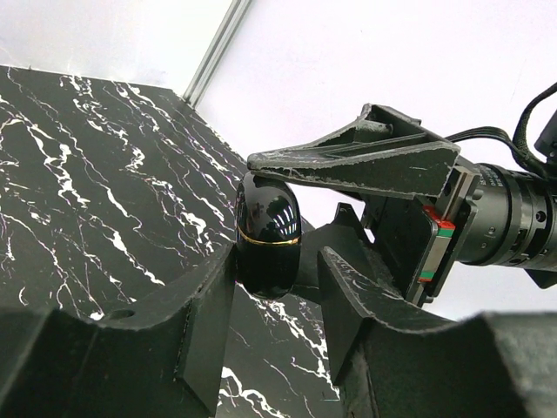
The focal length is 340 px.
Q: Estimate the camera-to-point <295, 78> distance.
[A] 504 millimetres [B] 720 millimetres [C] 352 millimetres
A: [B] 720 millimetres
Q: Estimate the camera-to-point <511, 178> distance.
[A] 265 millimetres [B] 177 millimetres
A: [B] 177 millimetres
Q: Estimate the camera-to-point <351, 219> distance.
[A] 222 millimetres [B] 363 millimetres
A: [A] 222 millimetres
